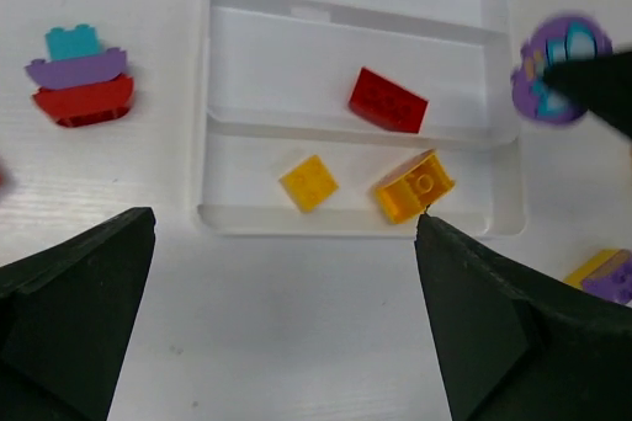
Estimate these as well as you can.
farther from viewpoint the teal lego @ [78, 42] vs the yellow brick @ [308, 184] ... The yellow brick
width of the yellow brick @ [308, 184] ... 0.034 m
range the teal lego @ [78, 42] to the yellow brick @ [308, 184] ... 0.185 m
